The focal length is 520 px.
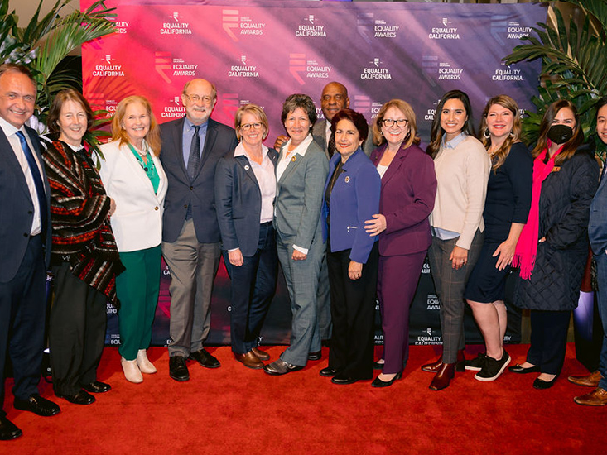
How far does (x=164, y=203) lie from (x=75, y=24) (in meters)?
1.45

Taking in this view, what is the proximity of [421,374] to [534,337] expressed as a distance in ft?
2.91

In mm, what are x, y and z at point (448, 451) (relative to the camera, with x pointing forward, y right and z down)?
(2771, 789, 1220)

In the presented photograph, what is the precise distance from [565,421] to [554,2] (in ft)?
10.8

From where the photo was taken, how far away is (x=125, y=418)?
3181 millimetres

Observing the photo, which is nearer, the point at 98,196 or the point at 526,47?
the point at 98,196

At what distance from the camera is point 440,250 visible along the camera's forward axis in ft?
11.4

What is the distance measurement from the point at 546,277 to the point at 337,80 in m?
2.26

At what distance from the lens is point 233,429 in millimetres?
3032

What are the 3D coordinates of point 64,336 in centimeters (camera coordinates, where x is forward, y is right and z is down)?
(327, -147, 67)

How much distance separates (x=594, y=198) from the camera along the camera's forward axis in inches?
124

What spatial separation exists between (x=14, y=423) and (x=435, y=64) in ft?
12.8

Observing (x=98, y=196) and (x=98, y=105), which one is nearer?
(x=98, y=196)

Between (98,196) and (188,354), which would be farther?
(188,354)

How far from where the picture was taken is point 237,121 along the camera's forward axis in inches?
143

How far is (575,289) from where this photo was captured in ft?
10.9

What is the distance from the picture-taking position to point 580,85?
4.00 meters

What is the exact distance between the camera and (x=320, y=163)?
3472mm

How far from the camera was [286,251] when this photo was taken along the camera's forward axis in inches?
144

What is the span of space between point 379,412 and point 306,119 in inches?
77.2

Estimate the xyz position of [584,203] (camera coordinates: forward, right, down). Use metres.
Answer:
(3.20, 1.79, -0.16)
